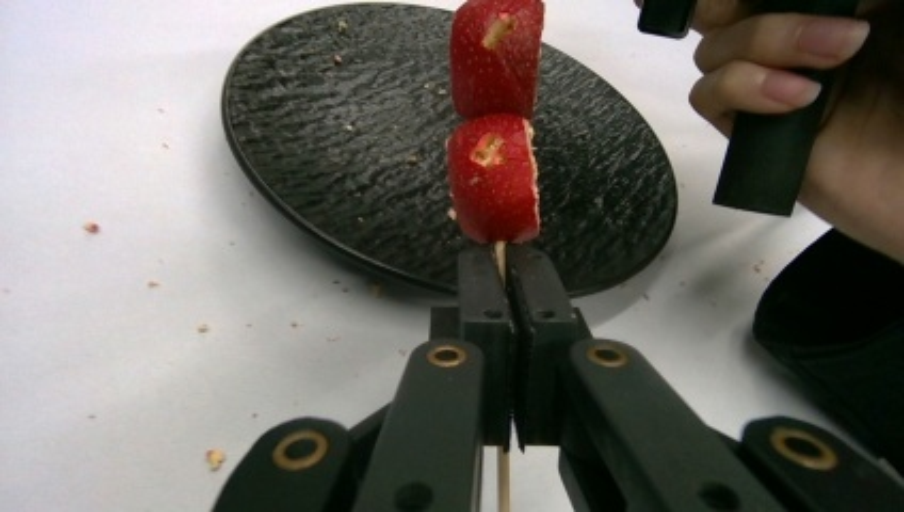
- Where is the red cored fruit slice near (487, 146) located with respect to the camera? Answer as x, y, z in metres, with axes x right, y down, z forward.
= (0.007, -0.023, 0.097)
